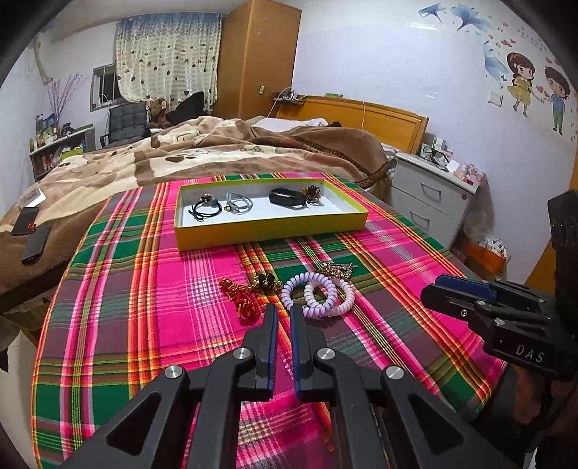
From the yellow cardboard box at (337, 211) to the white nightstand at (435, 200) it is 701 mm.
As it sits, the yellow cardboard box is 34 mm tall.
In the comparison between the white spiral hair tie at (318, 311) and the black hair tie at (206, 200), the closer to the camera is the white spiral hair tie.
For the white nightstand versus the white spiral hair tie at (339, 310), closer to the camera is the white spiral hair tie.
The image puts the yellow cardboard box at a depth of 392 mm.
